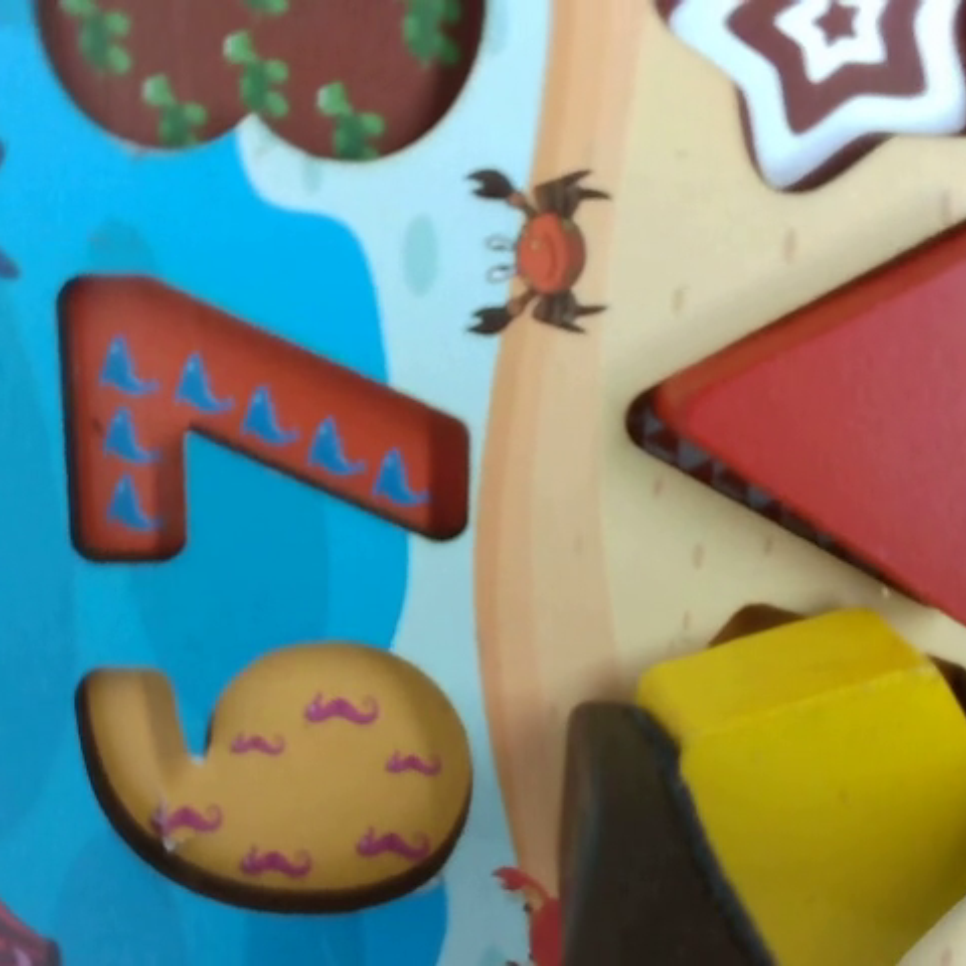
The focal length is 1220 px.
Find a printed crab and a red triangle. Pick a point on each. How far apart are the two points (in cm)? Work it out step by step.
Printed crab: pixel (550, 252), depth ~ 10.5 cm
Red triangle: pixel (858, 411), depth ~ 10.2 cm
Gap across the image ~ 2.8 cm
Depth gap = 10.5 - 10.2 = 0.3 cm
Straight-line distance = sqrt(gap across the image**2 + depth gap**2) = sqrt(2.8**2 + 0.3**2) = 2.8 cm
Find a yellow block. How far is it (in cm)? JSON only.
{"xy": [840, 775], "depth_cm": 10.4}
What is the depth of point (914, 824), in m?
0.106
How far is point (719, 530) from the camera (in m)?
0.110
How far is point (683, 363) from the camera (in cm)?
10.7
